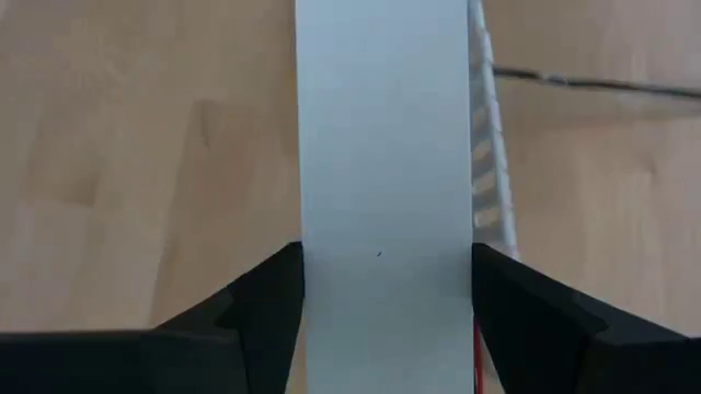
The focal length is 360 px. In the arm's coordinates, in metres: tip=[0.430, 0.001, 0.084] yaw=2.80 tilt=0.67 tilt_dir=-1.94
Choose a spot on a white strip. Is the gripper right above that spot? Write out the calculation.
White strip: pixel (383, 47)
Going straight down, the gripper lands at: (388, 258)
Gap right in the image ≈ -0.002 m
Gap up in the image ≈ 0.058 m
Image right, in the arm's axes = (cos(yaw), sin(yaw)) = (cos(2.80), sin(2.80)) = (-0.942, 0.335)
Image up, in the arm's axes = (-sin(yaw), cos(yaw)) = (-0.335, -0.942)
Move = gap right × image right + gap up × image up = -0.002 × (-0.942, 0.335) + 0.058 × (-0.335, -0.942) = (-0.018, -0.055) m
Goal = tip + move = (0.430, 0.001) + (-0.018, -0.055) = (0.412, -0.054) m
Distance to move = √((-0.018)² + (-0.055)²) = 0.058 m
Lined up (within 0.02 m)? 0.058 ≥ 0.02, so no
